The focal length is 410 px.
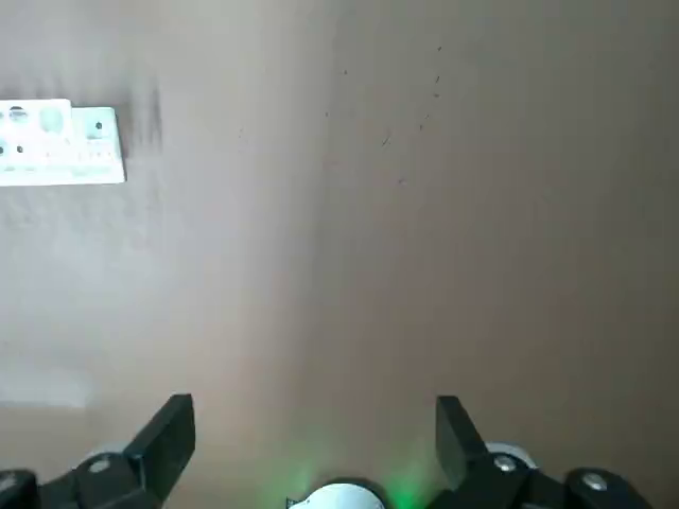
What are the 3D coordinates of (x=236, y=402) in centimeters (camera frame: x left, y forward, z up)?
(16.8, 65.7, -23.5)

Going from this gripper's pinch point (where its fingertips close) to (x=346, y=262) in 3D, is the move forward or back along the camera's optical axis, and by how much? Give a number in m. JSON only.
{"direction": "forward", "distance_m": 0.436}

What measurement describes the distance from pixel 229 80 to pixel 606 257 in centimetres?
57.1

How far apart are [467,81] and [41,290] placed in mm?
682

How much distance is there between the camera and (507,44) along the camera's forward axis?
512 mm

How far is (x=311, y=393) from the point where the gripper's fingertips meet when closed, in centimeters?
52.1

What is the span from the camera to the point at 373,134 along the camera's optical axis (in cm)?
54.5

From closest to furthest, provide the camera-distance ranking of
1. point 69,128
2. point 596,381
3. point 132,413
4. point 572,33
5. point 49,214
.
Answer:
point 69,128 → point 572,33 → point 49,214 → point 596,381 → point 132,413

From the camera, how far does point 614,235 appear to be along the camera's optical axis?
1.863 feet

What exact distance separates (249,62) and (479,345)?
512 mm

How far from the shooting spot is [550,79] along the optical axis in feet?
1.705

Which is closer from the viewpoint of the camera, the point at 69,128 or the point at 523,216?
the point at 69,128

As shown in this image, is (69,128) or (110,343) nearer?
(69,128)

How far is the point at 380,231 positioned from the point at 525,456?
1.459 feet

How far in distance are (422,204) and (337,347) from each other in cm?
24.8

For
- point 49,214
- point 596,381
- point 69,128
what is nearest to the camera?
point 69,128

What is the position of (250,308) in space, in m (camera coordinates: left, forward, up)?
(0.135, 0.615, -0.078)

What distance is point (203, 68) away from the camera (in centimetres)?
53.1

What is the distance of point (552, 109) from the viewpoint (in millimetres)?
529

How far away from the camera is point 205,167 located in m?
0.563

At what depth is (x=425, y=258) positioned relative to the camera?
586 mm

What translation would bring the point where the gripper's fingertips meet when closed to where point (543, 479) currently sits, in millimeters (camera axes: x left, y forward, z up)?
(-58, -56, 0)

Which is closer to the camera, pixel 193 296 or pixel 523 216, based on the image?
pixel 523 216

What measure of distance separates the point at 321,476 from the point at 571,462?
410 millimetres

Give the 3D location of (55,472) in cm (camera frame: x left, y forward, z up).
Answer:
(49.4, 70.6, -37.5)

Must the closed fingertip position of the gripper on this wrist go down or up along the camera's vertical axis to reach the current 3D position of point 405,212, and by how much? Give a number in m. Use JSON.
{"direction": "up", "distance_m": 0.115}

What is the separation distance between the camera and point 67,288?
0.617m
